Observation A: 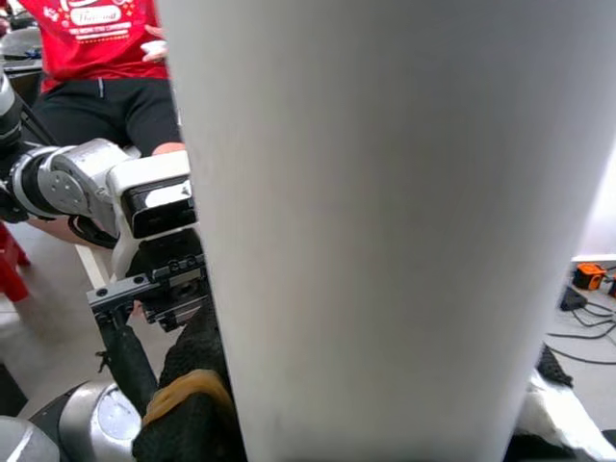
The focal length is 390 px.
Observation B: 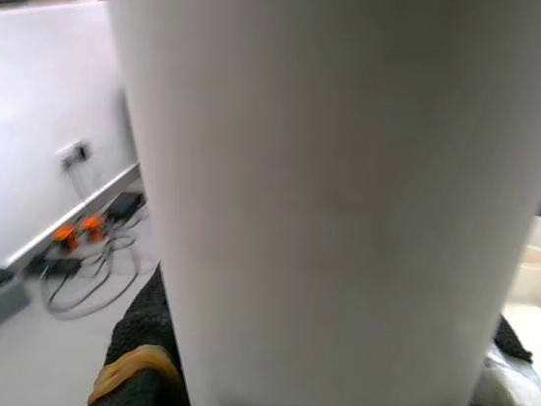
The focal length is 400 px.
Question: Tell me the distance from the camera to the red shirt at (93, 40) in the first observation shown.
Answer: about 936 mm

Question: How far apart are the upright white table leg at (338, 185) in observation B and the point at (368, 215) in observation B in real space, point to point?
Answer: about 5 mm

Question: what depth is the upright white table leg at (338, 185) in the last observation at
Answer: about 42 mm

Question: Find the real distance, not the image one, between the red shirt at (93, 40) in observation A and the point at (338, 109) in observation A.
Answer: about 1120 mm

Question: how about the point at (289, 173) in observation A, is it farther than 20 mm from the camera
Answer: yes

